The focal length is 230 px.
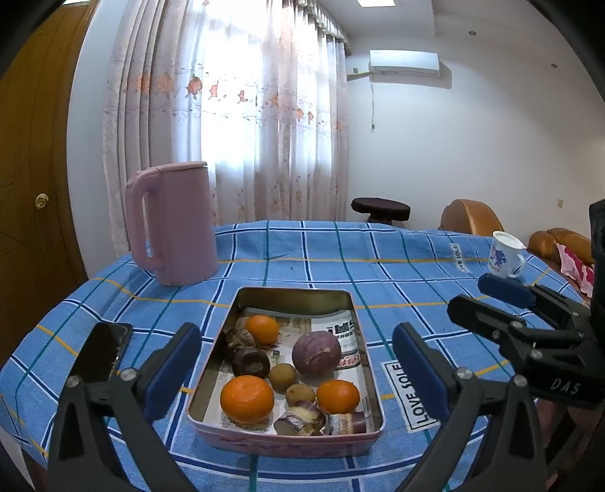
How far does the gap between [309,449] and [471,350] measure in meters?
0.251

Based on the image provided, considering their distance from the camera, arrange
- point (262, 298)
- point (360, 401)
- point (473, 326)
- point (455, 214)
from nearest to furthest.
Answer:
point (473, 326) → point (360, 401) → point (262, 298) → point (455, 214)

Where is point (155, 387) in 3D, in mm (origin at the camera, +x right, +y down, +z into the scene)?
(-49, 45, 61)

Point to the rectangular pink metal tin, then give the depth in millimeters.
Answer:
(363, 340), 213 millimeters

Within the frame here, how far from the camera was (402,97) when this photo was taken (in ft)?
6.237

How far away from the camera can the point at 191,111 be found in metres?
0.830

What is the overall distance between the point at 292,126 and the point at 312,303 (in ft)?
5.108

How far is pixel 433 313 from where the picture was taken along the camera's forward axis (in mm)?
309

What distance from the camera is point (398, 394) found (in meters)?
0.190

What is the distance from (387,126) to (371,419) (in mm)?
2731

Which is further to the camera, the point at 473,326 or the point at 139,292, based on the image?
the point at 139,292

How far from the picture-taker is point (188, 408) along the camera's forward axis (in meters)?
0.132

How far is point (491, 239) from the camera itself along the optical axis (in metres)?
0.502

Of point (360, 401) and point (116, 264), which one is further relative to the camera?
point (116, 264)

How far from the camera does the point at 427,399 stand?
2.57 inches

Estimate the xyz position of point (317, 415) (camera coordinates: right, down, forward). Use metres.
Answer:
(0.017, 0.122, 0.150)

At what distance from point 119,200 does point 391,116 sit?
261.7 cm

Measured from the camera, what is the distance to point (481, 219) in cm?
113.1
